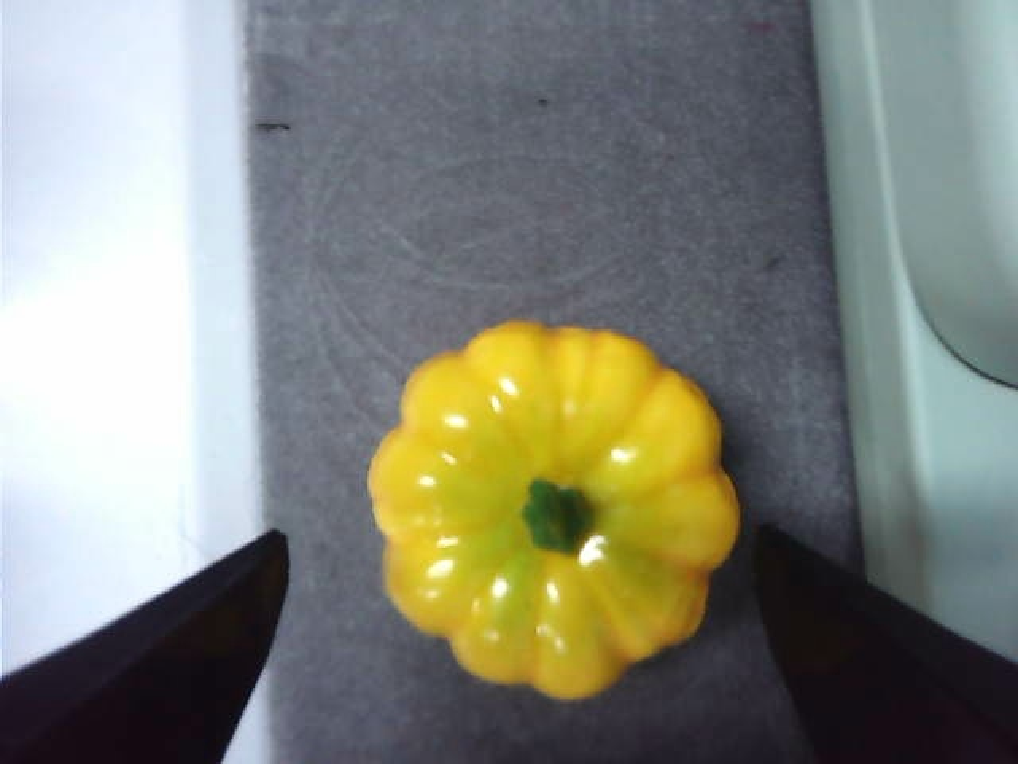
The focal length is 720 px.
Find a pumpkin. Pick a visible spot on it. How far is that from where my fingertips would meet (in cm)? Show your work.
Where the fingertips would meet: at (527, 552), depth ~ 12.3 cm
Pumpkin: at (555, 510), depth ~ 13.7 cm
Forward = object depth - fingertip depth = 13.7 - 12.3 = 1.4 cm
Right of the fingertips ~ 0.6 cm
Down from the fingertips ~ -0.5 cm
Distance = sqrt(forward**2 + right**2 + down**2) = sqrt(1.4**2 + 0.6**2 + (-0.5)**2) = 1.6 cm
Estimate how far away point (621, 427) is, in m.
0.144
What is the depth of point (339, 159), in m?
0.202
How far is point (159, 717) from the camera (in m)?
0.086
